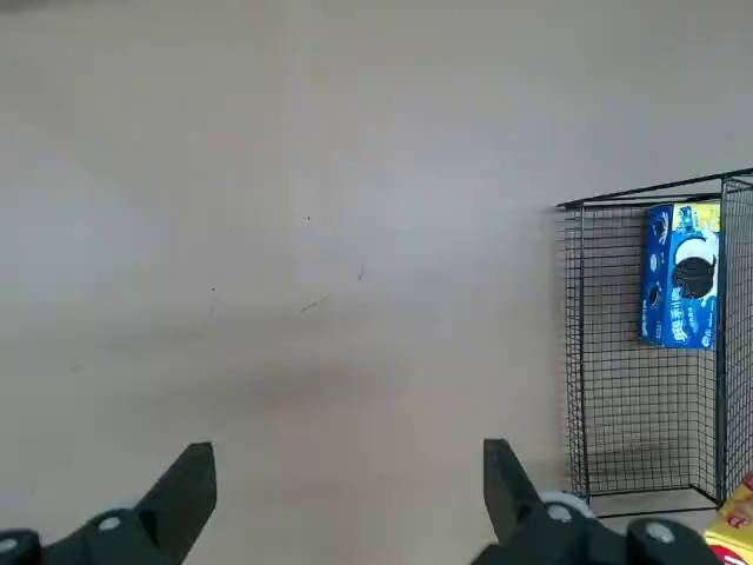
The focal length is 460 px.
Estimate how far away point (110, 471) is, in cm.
60.5
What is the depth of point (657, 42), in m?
0.578
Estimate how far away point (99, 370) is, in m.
0.596
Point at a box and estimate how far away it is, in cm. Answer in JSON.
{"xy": [680, 261], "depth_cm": 53.6}
